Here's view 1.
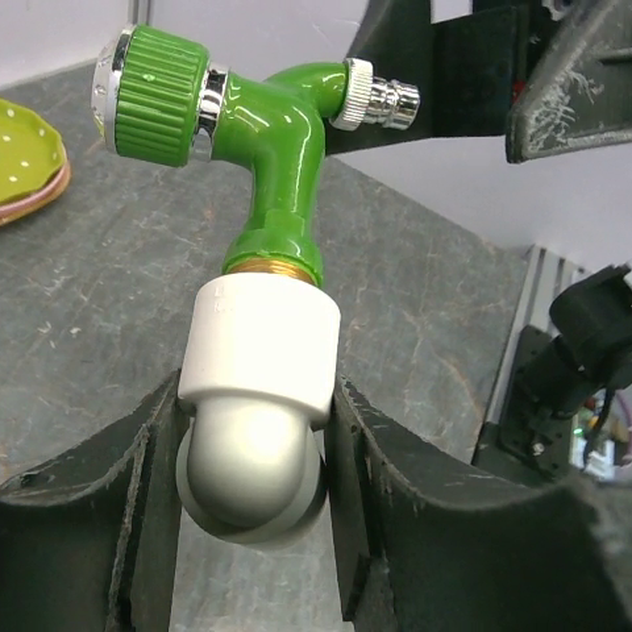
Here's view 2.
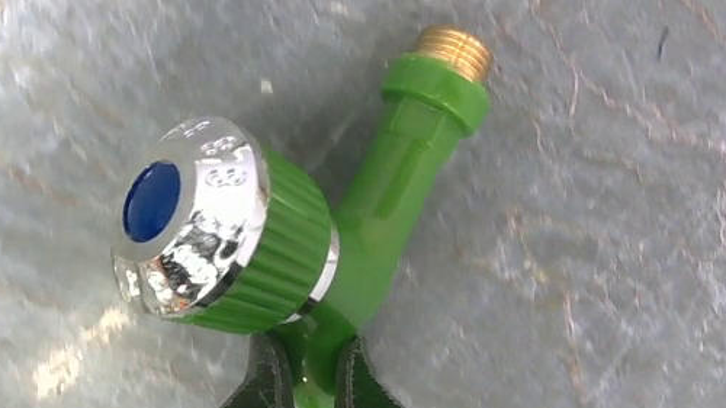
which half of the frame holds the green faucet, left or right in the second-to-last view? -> Left.
